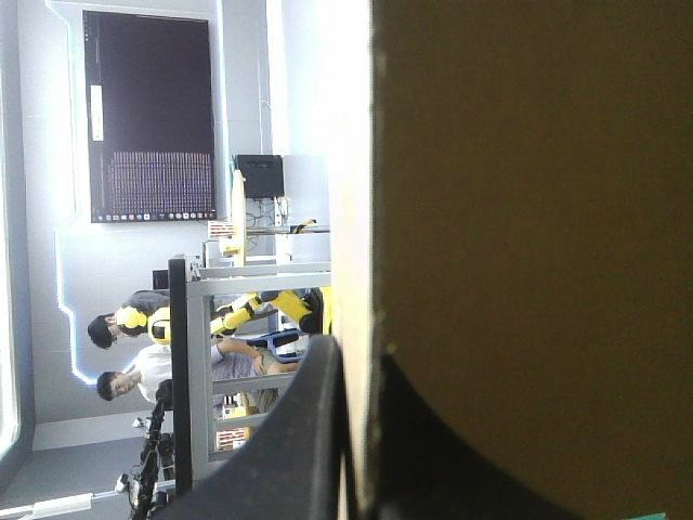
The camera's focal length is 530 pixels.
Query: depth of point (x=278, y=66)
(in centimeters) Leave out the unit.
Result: 582.5
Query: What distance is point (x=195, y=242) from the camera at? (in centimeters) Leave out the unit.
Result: 580.9
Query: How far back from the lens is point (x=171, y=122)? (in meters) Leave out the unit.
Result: 5.657
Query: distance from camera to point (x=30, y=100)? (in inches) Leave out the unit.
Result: 211.9
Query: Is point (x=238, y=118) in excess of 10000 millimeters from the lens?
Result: no
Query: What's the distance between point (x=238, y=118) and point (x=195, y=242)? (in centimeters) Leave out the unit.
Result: 141.9
